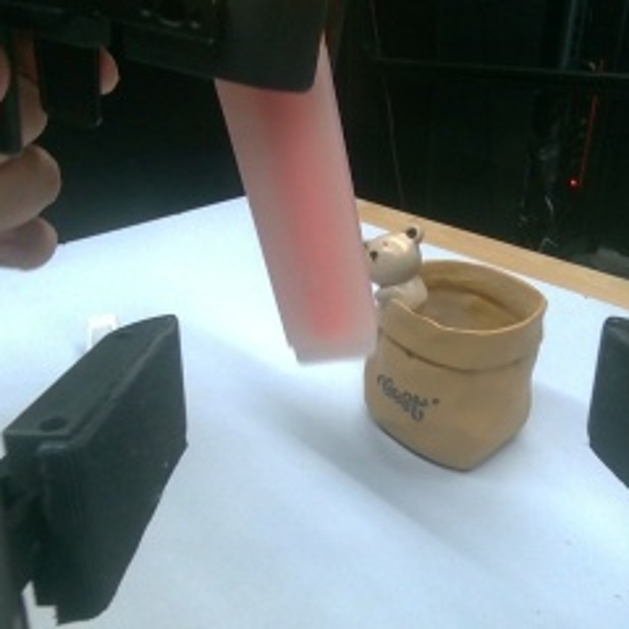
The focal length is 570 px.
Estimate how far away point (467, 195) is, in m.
1.540
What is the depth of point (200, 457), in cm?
28.2
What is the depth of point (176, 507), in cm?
25.2
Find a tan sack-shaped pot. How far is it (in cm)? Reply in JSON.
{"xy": [452, 376], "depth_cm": 24.6}
